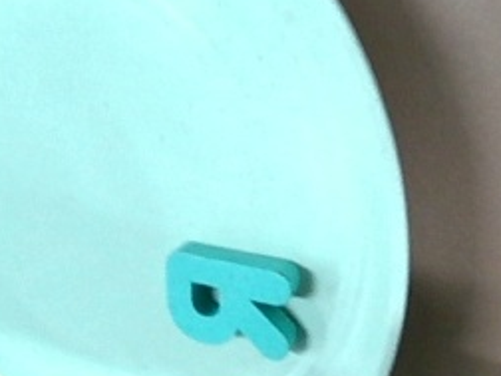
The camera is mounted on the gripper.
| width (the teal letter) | 1.2 inches |
